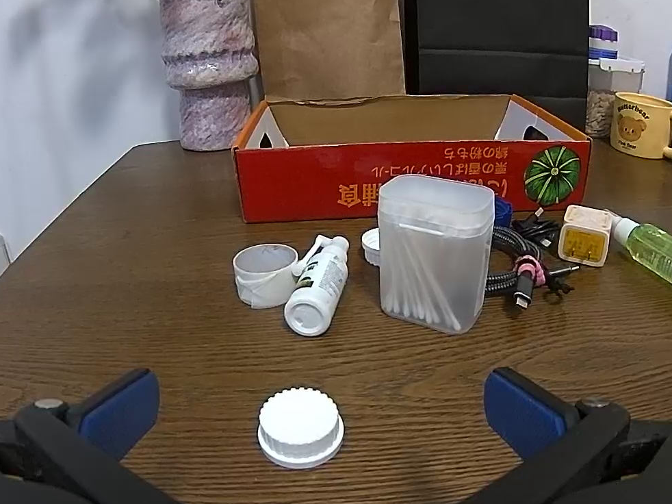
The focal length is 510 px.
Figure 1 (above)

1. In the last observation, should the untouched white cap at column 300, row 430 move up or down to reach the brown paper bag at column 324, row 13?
Up.
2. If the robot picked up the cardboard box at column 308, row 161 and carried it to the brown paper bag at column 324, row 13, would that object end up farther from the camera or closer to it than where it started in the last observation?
Farther.
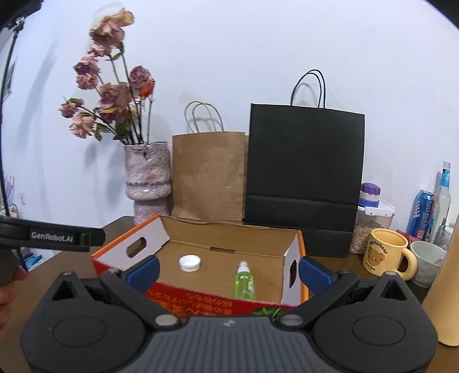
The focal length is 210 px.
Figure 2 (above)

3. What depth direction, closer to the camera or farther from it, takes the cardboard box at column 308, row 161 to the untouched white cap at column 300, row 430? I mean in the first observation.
Closer.
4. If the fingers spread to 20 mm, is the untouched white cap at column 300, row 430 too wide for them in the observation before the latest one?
Yes.
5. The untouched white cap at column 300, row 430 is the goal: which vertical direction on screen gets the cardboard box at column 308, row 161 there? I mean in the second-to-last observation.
Down.
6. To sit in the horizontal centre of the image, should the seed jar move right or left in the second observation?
Left.
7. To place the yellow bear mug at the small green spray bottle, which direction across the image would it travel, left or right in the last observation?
Left.
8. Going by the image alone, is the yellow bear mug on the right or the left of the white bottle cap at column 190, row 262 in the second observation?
Right.
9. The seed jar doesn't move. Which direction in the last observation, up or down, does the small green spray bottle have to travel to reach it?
Up.
